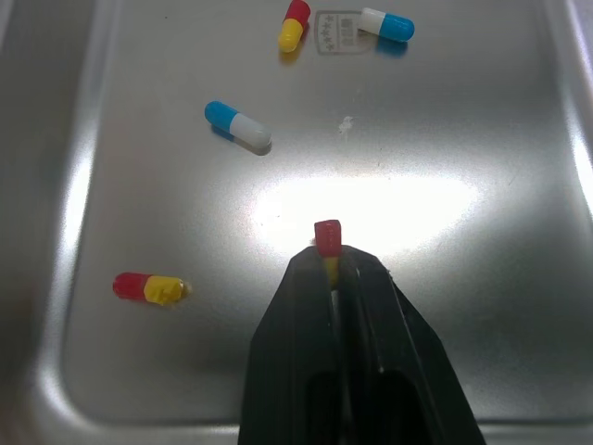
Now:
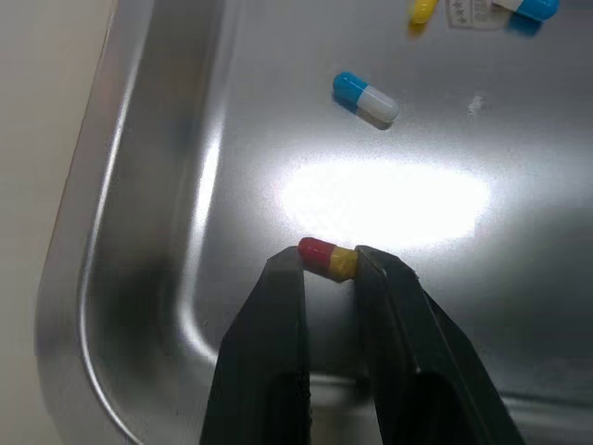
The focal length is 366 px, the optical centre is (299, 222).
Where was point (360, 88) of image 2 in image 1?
moved
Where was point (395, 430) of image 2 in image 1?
on the gripper
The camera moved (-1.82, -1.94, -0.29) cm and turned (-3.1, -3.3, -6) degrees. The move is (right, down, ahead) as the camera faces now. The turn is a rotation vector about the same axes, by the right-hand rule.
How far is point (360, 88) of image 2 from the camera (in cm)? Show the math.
Same point in image 1: it moved, so can't triangulate
Depth by eye ~ 10.8 cm
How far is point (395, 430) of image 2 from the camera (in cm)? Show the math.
Same point in image 1: it moves with the camera, so can't triangulate
Depth by eye ~ 6.5 cm
